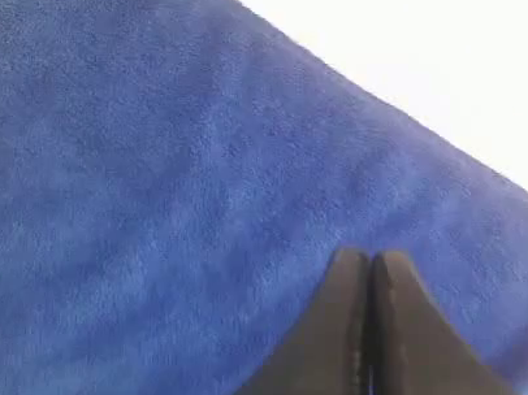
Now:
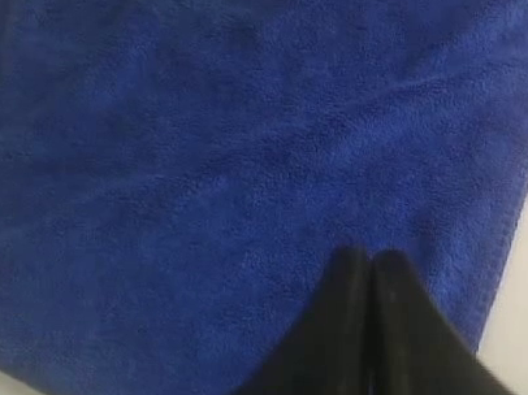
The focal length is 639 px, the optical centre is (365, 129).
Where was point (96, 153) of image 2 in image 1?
out of view
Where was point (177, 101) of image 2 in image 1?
out of view
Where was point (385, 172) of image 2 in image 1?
out of view
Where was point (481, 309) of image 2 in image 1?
out of view
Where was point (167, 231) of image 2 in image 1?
out of view
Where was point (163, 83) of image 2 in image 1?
out of view
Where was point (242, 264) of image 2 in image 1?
out of view
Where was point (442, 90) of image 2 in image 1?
out of view
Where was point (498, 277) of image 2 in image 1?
out of view
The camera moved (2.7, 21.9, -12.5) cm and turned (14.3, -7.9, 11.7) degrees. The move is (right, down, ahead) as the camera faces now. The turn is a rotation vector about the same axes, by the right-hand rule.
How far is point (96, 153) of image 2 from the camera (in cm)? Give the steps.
In image 1: out of view, so can't triangulate
Depth ≈ 28.6 cm
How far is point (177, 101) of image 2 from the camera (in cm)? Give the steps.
In image 1: out of view, so can't triangulate
Depth ≈ 29.7 cm
